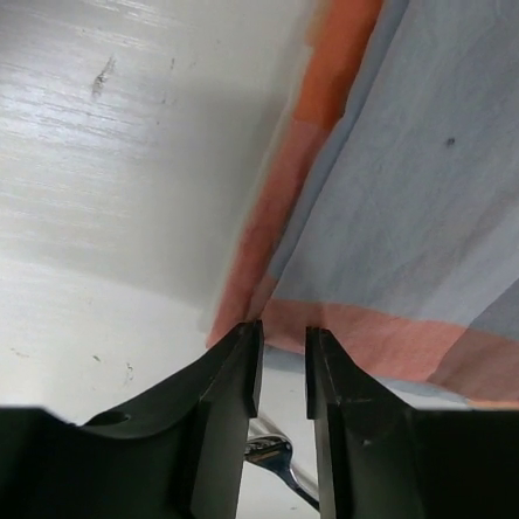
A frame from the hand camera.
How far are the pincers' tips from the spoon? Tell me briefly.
4 inches.
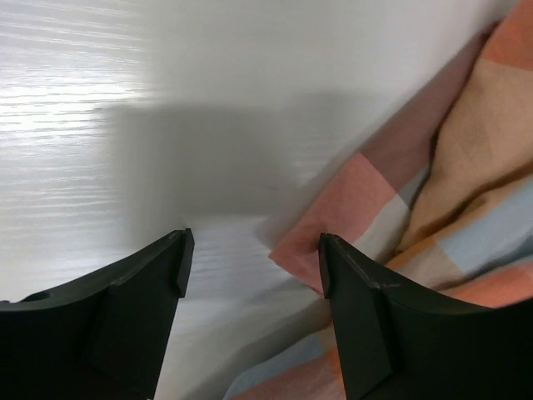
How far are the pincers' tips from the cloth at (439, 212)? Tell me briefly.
4 inches.
